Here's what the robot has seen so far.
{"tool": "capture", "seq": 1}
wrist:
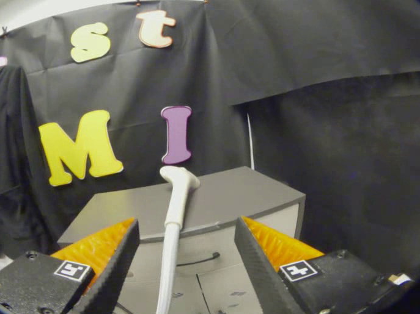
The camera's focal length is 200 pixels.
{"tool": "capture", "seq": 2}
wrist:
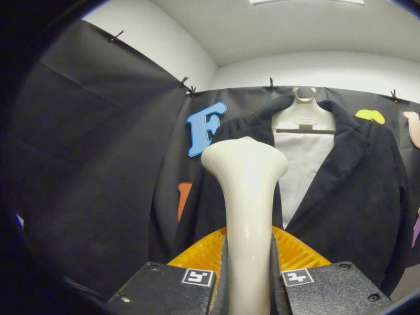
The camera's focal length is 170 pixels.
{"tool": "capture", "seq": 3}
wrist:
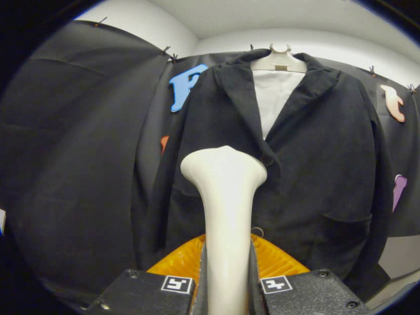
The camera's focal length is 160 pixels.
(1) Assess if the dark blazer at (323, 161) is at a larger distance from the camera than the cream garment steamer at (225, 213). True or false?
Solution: true
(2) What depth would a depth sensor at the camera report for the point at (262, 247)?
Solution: 10.4 cm
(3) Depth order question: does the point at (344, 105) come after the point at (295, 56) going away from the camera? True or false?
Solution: false
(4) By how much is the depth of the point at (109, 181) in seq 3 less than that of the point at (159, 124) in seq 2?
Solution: 19.8 cm
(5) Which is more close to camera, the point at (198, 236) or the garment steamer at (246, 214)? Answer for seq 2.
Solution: the garment steamer at (246, 214)
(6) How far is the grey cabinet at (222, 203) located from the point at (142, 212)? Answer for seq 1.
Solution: 18.9 cm
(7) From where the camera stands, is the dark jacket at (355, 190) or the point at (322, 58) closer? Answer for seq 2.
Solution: the dark jacket at (355, 190)
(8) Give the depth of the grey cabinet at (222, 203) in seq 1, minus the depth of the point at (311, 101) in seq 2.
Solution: 14.7 cm
